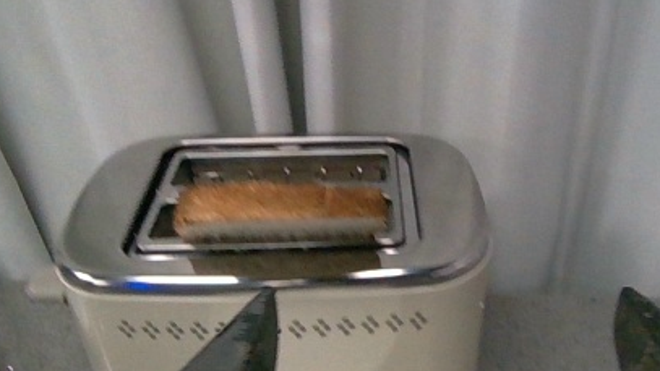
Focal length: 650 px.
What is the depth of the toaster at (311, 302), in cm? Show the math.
Physical size ≈ 23.2 cm
Endpoints: (68, 302), (484, 302)
Apparent size = 484 − 68 = 416 px
Distance from the camera = focal length × physical size / apparent size = 650 × 23.2 / 416 = 36.2 cm
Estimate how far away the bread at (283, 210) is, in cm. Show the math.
Physical size ≈ 10.2 cm
Endpoints: (175, 212), (386, 209)
Apparent size = √((386 − 175)² + (212 − 209)²) = 211 px
Distance from the camera = focal length × physical size / apparent size = 650 × 10.2 / 211 = 31.4 cm
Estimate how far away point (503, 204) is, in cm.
55.2
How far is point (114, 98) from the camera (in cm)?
48.4
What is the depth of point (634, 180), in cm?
54.6
